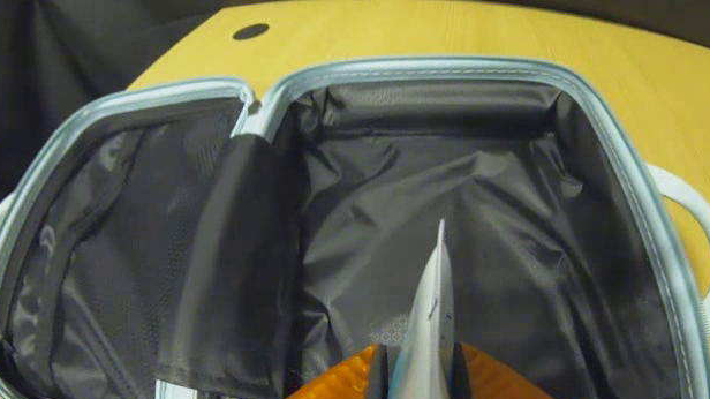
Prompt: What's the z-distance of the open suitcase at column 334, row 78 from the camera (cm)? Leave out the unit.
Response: 24.6

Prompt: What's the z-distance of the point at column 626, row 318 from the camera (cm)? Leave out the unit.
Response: 14.1

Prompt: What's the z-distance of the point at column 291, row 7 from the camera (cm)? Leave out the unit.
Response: 50.9

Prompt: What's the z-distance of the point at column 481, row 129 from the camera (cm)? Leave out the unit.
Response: 26.0

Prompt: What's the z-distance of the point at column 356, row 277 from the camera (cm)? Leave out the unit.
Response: 22.1

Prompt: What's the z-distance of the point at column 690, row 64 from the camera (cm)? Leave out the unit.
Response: 34.1

